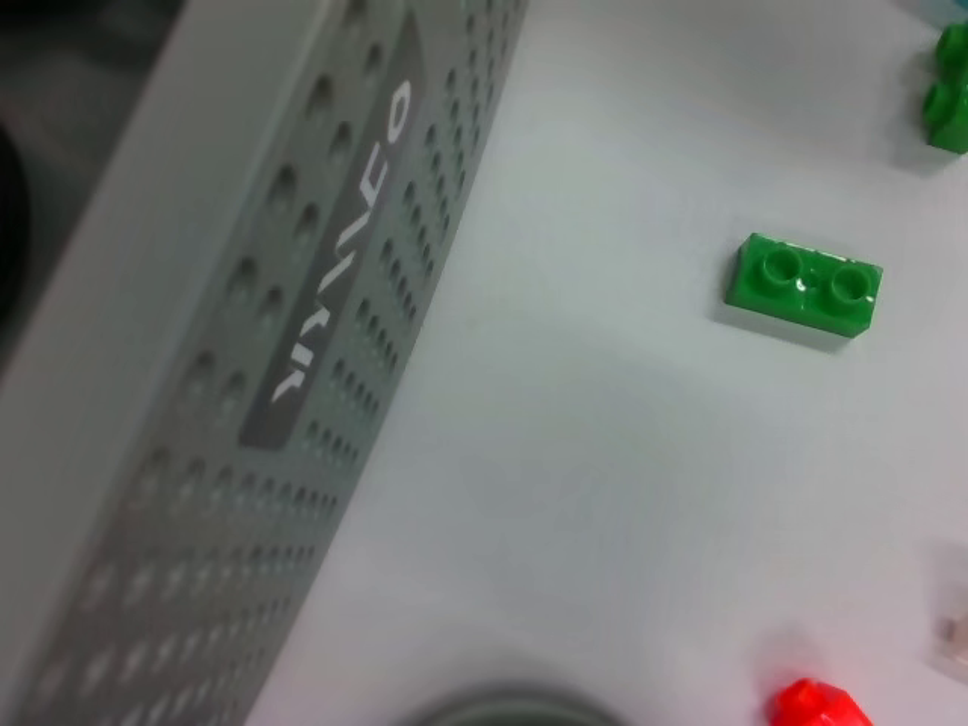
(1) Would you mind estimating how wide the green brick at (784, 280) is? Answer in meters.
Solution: 0.017 meters
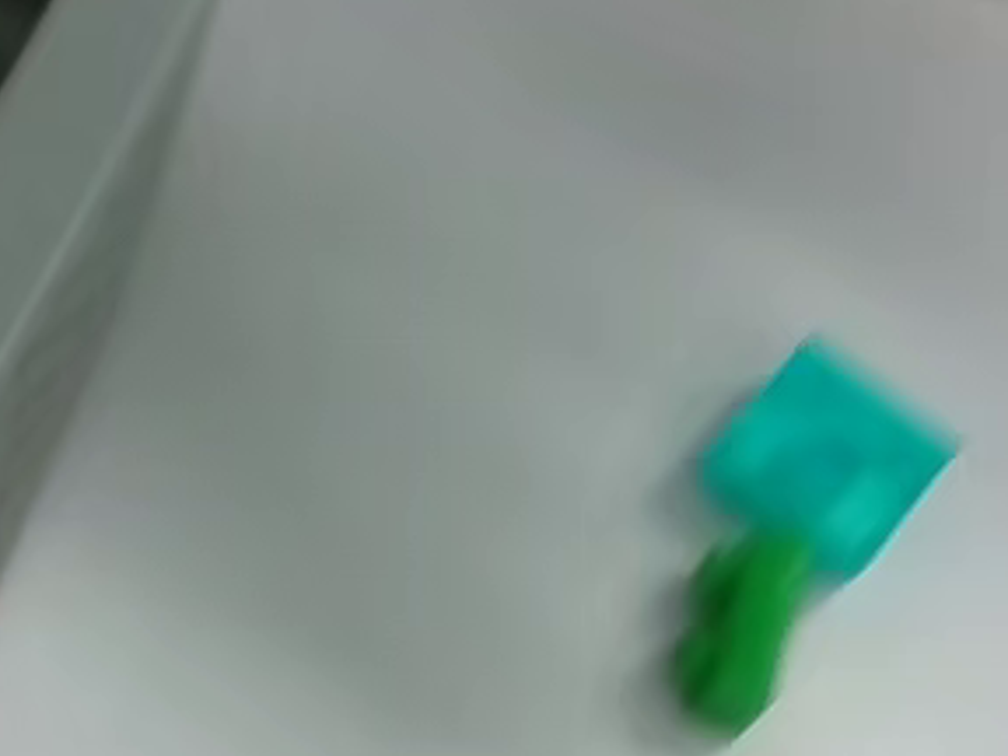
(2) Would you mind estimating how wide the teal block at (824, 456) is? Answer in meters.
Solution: 0.031 meters
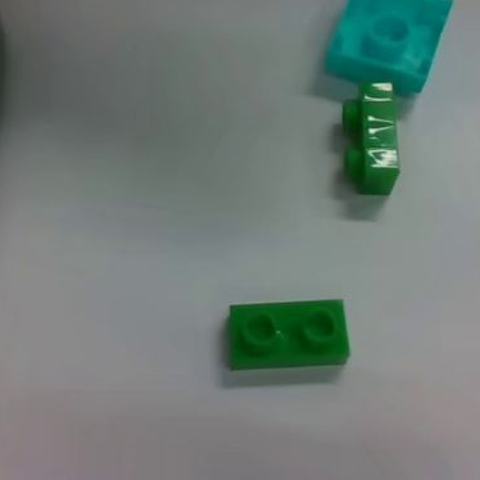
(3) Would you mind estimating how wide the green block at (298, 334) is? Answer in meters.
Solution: 0.016 meters
